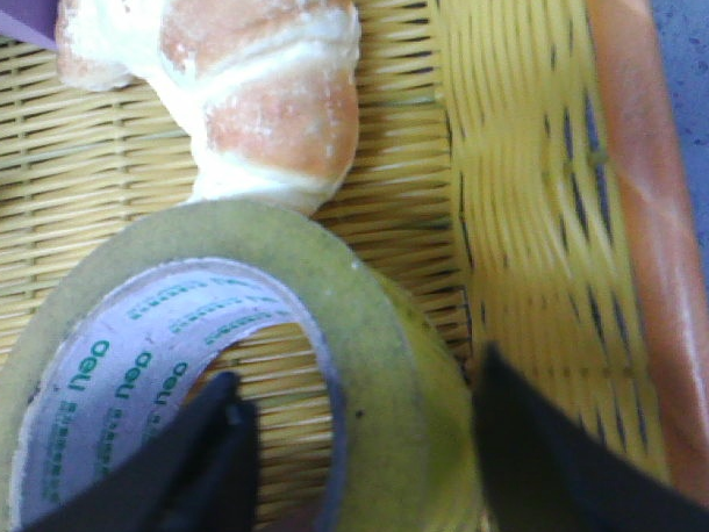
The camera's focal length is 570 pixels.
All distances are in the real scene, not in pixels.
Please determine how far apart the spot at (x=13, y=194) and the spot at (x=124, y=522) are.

roughly 0.163 m

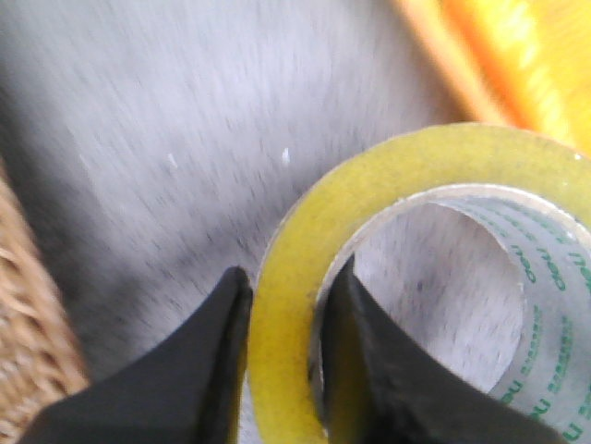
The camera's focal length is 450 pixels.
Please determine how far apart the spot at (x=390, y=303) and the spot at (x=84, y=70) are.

roughly 0.216 m

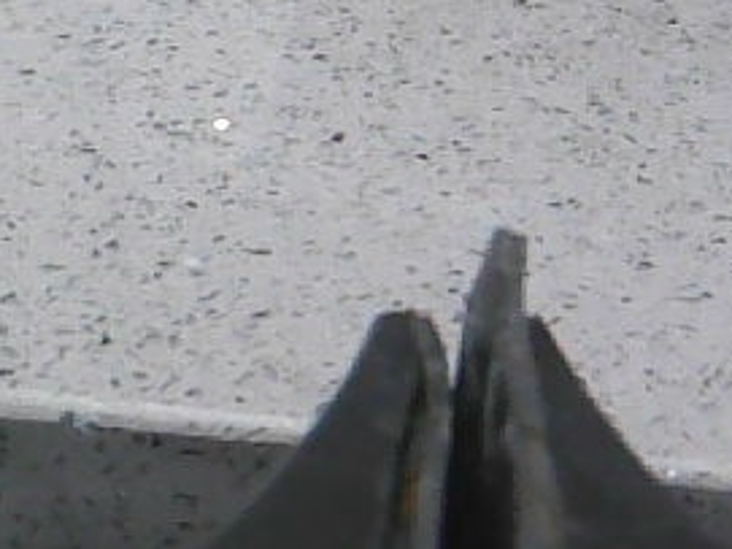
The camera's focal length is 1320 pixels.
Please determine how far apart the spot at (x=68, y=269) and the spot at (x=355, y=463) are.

roughly 0.130 m

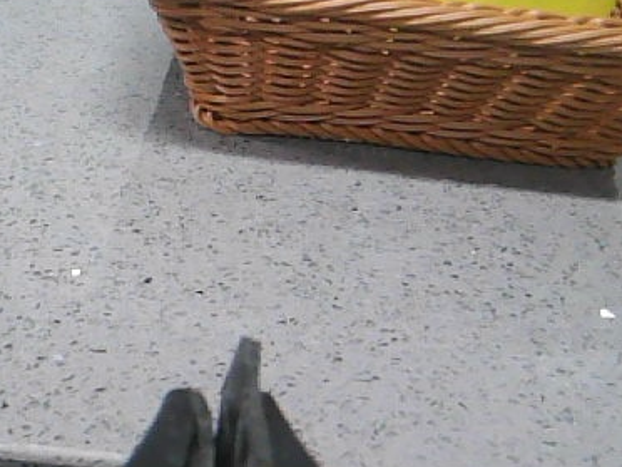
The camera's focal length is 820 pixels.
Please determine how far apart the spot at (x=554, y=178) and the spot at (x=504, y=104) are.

roughly 0.045 m

